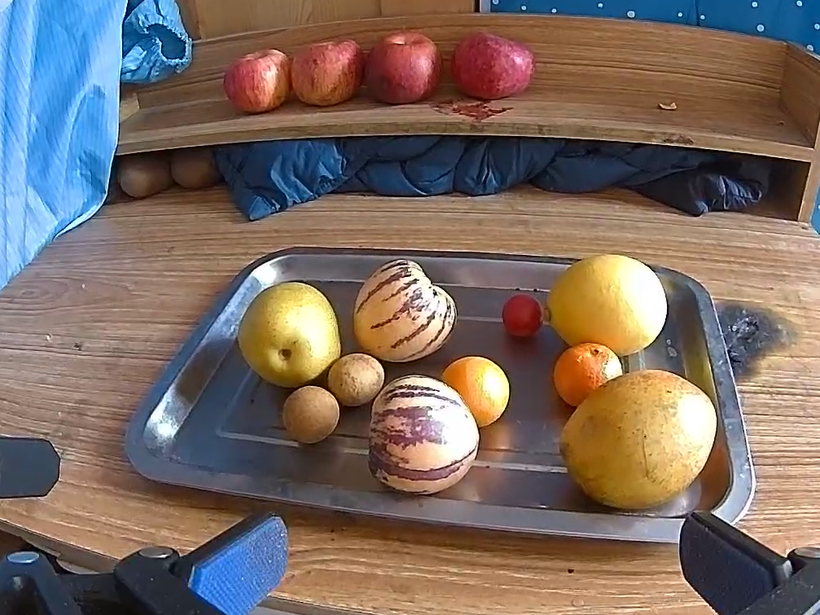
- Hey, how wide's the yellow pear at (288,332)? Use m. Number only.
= 0.051
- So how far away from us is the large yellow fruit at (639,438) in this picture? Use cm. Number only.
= 22.6
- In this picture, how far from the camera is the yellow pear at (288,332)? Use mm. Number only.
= 283
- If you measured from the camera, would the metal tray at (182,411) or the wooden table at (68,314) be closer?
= metal tray
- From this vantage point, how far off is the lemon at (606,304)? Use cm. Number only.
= 30.3
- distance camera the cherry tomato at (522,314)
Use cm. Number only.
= 34.0
